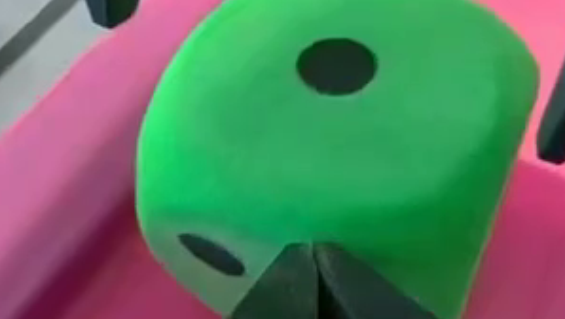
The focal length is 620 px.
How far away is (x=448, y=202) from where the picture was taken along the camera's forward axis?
0.115m

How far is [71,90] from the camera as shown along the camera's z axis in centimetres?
16.8

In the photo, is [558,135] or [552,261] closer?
[558,135]

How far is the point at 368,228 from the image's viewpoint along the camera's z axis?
0.112 metres

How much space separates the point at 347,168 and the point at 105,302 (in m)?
0.112

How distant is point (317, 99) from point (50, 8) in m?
1.742

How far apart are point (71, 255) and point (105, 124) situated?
1.71 inches

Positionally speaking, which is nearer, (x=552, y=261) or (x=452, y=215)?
(x=452, y=215)

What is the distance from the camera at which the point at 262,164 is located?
0.390 ft

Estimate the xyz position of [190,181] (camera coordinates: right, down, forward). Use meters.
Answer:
(-0.018, 0.004, 0.121)

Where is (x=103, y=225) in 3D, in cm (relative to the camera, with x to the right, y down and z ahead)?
(-5.9, 2.1, 19.8)

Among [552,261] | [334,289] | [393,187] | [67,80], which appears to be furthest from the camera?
[552,261]

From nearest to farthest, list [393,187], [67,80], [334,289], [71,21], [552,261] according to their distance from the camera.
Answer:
[334,289] < [393,187] < [67,80] < [552,261] < [71,21]

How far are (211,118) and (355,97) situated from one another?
0.030 meters

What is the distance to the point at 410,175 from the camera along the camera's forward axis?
11.6cm

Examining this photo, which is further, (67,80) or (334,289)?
(67,80)

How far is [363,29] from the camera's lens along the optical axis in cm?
13.9

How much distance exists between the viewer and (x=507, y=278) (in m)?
0.186

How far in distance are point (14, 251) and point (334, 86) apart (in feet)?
0.348

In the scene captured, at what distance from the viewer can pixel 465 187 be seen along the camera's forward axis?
11.6cm

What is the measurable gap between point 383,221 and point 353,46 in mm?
43

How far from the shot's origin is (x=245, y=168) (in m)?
0.119

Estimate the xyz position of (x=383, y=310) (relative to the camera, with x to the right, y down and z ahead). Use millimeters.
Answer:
(13, 19, 78)
